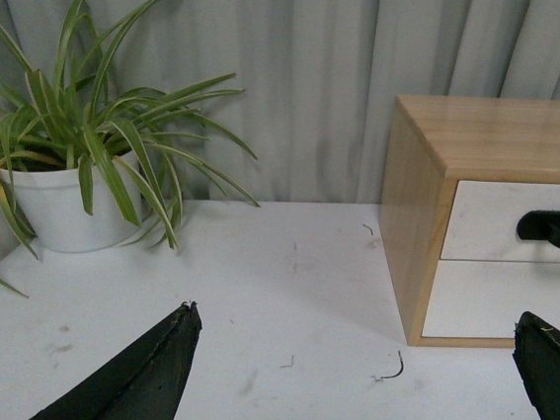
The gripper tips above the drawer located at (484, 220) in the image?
no
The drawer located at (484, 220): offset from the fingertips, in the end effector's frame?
13.8 cm right, 9.8 cm down, 22.0 cm forward
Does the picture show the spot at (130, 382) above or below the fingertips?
below
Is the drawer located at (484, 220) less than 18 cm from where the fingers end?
no
